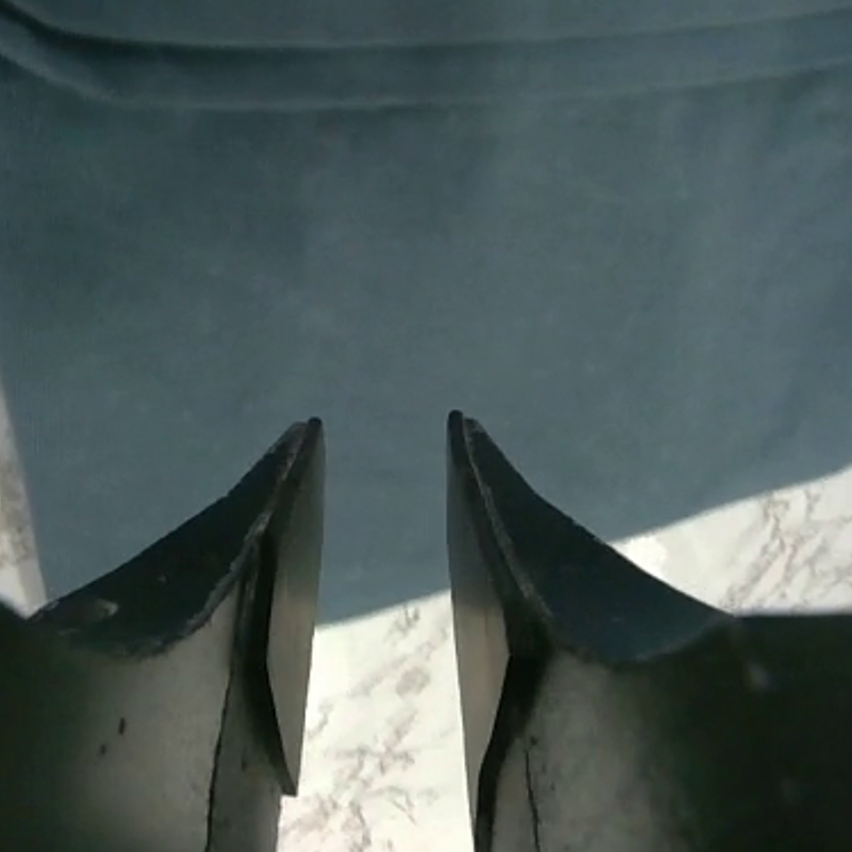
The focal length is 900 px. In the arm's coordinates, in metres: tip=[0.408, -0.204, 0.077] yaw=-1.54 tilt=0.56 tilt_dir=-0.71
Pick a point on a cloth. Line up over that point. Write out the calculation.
Cloth: at (374, 108)
Going straight down, the gripper lands at: (294, 323)
Error right in the picture ≈ 0.014 m
Error up in the picture ≈ 0.046 m
Picture right, in the arm's axes = (cos(yaw), sin(yaw)) = (cos(-1.54), sin(-1.54)) = (0.031, -1.000)
Picture up, in the arm's axes = (-sin(yaw), cos(yaw)) = (1.000, 0.031)
Move = error right × picture right + error up × picture up = 0.014 × (0.031, -1.000) + 0.046 × (1.000, 0.031) = (0.046, -0.013) m
New position = tip + move = (0.408, -0.204) + (0.046, -0.013) = (0.454, -0.217) m
Distance to move = √(0.046² + (-0.013)²) = 0.048 m
Lined up to begin with (within 0.02 m)? 0.048 ≥ 0.02, so no
